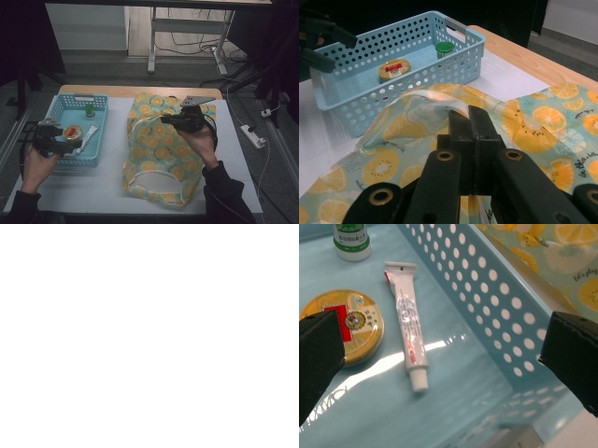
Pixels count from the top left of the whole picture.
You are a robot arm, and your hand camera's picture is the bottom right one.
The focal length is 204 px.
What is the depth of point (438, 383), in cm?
18.5
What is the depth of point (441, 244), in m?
0.204
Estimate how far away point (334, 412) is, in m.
0.165
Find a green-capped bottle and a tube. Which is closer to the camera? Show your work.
Green-capped bottle: at (351, 240), depth ≈ 20.9 cm
Tube: at (408, 326), depth ≈ 18.6 cm
Compare the depths: 18.6 < 20.9
Closer to the camera: tube
